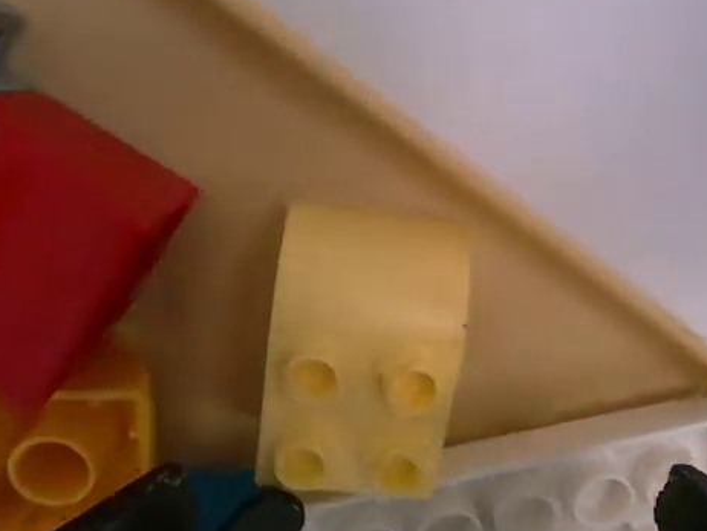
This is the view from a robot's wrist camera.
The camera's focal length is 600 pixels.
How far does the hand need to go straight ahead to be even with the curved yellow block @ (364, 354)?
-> 0.012m
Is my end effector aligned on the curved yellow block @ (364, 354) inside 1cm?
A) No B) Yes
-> A)
